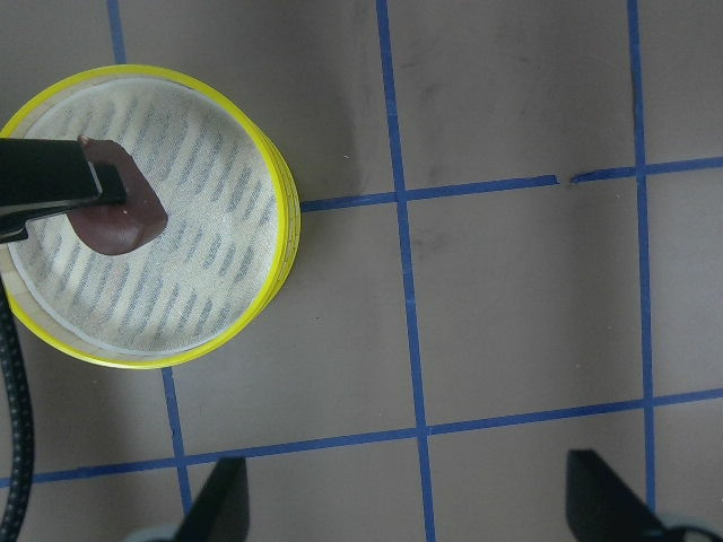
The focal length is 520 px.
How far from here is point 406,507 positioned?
0.542m

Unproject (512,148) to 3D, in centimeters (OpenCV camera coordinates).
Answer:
(13.8, -11.4, 50.1)

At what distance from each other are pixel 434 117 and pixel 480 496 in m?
0.388

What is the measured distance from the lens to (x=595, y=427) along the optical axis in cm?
54.2

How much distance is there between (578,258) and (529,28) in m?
0.224

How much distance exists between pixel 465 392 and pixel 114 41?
47.1 centimetres

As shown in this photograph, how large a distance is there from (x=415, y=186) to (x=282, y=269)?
16.7cm

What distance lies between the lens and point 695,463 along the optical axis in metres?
0.553

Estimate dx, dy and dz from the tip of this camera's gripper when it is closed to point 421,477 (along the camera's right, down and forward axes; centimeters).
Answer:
(4.5, 15.6, 37.9)

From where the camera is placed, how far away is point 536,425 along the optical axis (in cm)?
53.8

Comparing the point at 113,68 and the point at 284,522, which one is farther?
the point at 284,522

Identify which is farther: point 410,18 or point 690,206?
point 690,206

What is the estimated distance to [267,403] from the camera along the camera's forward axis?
0.520 m

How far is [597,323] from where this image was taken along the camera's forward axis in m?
0.528

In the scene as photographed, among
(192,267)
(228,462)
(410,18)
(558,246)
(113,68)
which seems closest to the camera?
(228,462)

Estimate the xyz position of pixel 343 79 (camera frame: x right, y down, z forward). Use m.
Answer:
(-0.023, -0.175, 0.485)

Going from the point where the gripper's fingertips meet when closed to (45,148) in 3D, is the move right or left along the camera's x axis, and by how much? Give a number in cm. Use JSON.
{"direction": "left", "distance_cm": 14.7}

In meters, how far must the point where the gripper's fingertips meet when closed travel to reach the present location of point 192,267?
0.300

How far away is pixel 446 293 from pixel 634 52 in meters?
0.291

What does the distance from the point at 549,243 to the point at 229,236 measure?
1.004 feet

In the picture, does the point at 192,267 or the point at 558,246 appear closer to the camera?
the point at 192,267

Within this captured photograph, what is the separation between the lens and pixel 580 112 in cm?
50.0

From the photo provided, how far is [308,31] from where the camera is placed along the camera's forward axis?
47.8 cm

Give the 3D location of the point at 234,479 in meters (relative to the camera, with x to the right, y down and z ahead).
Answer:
(-0.034, 0.053, 0.131)

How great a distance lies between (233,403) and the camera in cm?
51.9

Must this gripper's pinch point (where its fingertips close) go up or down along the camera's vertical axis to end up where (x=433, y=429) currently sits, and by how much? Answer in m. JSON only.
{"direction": "down", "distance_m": 0.106}

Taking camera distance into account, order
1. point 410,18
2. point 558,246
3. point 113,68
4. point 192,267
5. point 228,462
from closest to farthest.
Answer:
point 228,462, point 113,68, point 192,267, point 410,18, point 558,246
